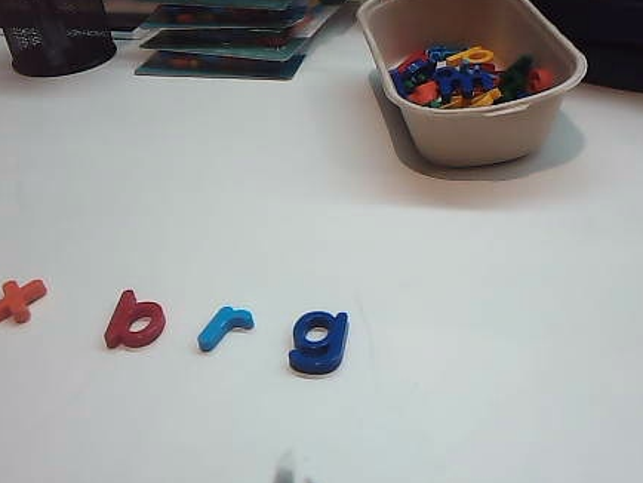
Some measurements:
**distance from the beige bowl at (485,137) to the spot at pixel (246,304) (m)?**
Straight line: 0.162 m.

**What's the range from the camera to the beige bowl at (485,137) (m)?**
Its depth is about 0.369 m.

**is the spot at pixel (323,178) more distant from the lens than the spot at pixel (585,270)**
Yes.

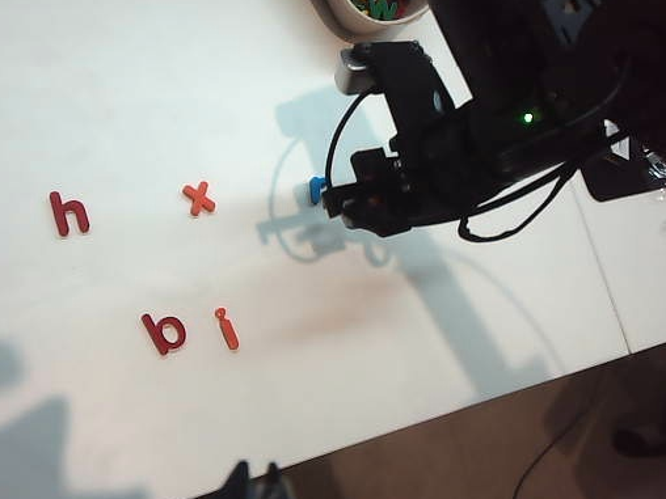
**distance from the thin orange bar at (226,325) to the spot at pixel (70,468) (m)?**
Straight line: 0.137 m.

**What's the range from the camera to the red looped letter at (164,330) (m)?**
Its depth is about 0.423 m.

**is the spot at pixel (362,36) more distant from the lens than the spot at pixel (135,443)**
Yes.

